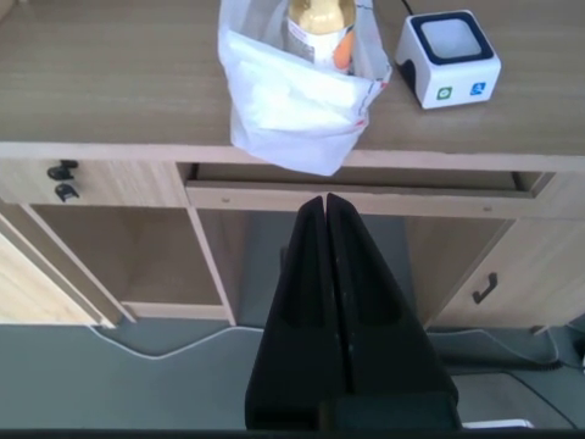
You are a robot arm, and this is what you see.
Seen from the camera, the bag near 291,84 lies at a depth of 41cm.
From the camera's viewpoint, the closer of the point at 178,145 and the point at 122,293 is the point at 178,145.
A string stretched from the bag near 291,84 to the point at 122,293 would measure 82cm.
